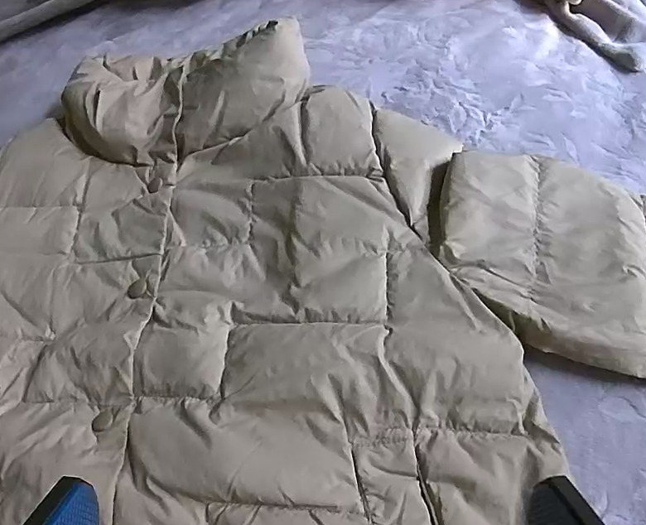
What is the direct line distance between the puffy tan coat at x=259, y=401 and the surface at x=406, y=450 in centimeters?
About 8.0 centimeters, straight-line.

The surface at x=524, y=136 to the surface at x=127, y=276, how far in centimeters?
About 31.4 centimeters.

What's the camera's distance to the puffy tan coat at x=259, y=401 in centimeters?
The puffy tan coat at x=259, y=401 sits about 27.4 centimeters away.

Guess how far the surface at x=491, y=378 is from the lens. Measure in centimeters.
I'd say 28.1 centimeters.

what is distance of the surface at x=118, y=489 to the camera
Measure in centimeters.
It's 24.4 centimeters away.

Next, the distance between the surface at x=491, y=378 and the surface at x=636, y=8. Measure in centimeters.
It's about 52.1 centimeters.

For my depth test, please say which of the surface at x=30, y=265 and the surface at x=636, y=8 is the farther object.
The surface at x=636, y=8 lies farther out.

Verify: the surface at x=524, y=136 has smaller depth from the camera than the surface at x=406, y=450. Yes or no?
No.

